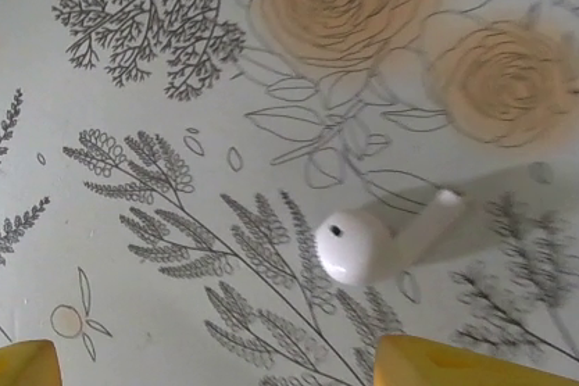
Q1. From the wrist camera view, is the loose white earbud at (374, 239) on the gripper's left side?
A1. no

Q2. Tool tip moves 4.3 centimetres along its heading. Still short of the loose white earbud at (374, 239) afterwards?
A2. no

